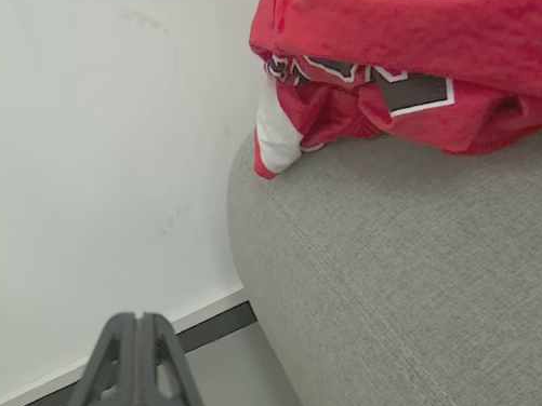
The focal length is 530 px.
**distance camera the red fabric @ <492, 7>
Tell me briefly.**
Close to 24.6 cm.

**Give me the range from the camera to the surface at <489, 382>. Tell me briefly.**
I'd say 22.1 cm.

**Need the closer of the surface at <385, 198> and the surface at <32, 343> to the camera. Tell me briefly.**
That would be the surface at <385, 198>.

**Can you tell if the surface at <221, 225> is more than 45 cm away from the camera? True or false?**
true

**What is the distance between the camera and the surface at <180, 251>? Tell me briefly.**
About 67.5 cm.

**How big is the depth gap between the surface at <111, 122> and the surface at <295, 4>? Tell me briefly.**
28.0 cm farther.

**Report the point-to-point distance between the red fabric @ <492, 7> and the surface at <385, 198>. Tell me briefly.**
That's roughly 10.7 cm.

